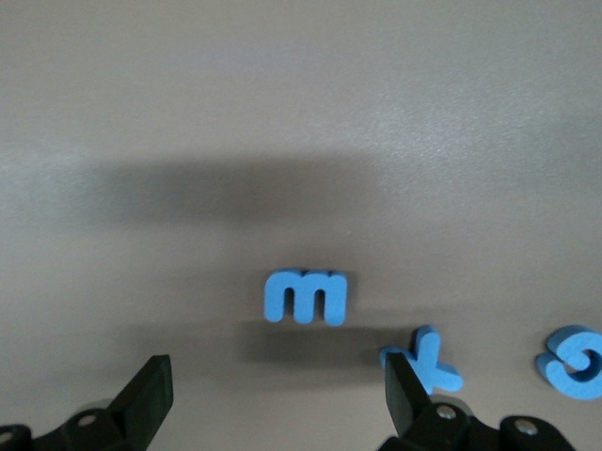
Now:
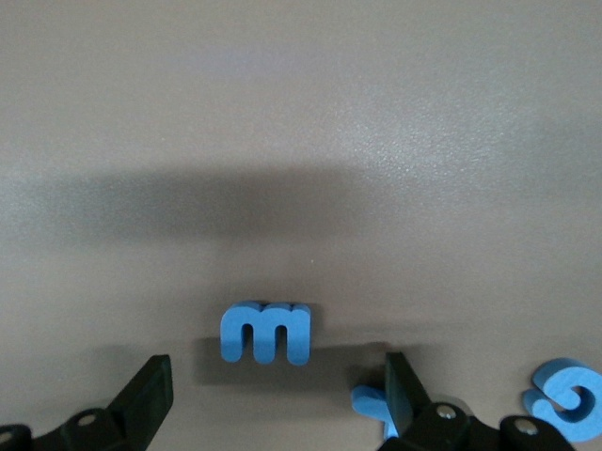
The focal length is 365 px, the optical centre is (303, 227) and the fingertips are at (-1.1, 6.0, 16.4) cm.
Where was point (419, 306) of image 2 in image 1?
[445, 276]
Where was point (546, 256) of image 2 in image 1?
[565, 231]
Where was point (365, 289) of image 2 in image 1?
[397, 259]
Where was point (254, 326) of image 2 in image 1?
[295, 290]
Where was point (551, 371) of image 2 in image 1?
[564, 336]
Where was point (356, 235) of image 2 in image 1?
[389, 209]
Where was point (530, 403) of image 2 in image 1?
[544, 364]
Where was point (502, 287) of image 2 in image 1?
[523, 259]
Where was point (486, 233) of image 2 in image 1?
[510, 209]
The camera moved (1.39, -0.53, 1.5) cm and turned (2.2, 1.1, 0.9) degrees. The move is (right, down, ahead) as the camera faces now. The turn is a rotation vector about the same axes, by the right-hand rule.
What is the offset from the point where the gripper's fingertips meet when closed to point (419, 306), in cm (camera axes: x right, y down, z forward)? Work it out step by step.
In image 1: (445, 276)
Lens distortion: small
Corrected for the turn = (445, 276) rotated by (-2.2, -1.1, -0.9) degrees = (439, 288)
Parallax in x = 439 - 419 = 20 px
Pixels from centre = 439 - 303 = 136 px
Depth = (focal length · move right - pixels from centre · move ahead) / parallax = (365 · 1.39 - 136 · 1.5) / 20 = (507.35 - 204) / 20 = 303.35 / 20 = 15.2 cm
Right of the camera = (x - centre x) · depth / focal length = (419 - 303) · 15.2 / 365 = 4.8 cm
Down from the camera = (y - centre y) · depth / focal length = (306 - 227) · 15.2 / 365 = 3.3 cm
Offset = (right, down, depth) - fingertips = (4.8, 3.3, 15.2) - (-1.1, 6.0, 16.4) = (5.9, -2.7, -1.2) cm
Would closing now pinch that exact spot? no
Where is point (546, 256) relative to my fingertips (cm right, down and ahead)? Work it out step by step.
In image 1: (565, 231)
Lens distortion: small
Corrected for the turn = (565, 231) rotated by (-2.2, -1.1, -0.9) degrees = (555, 241)
Parallax in y = 241 - 256 = -15 px
Pixels from centre = 241 - 227 = 14 px
Depth = (focal length · move down - pixels from centre · move ahead) / parallax = (365 · (-0.53) - 14 · 1.5) / (-15) = (-193.45 - 21) / (-15) = -214.45 / (-15) = 14.3 cm
Right of the camera ≈ 9.7 cm
Down from the camera ≈ 1.2 cm
Offset = (right, down, depth) - fingertips = (9.7, 1.2, 14.3) - (-1.1, 6.0, 16.4) = (10.8, -4.8, -2.1) cm
Would closing now pinch that exact spot? no
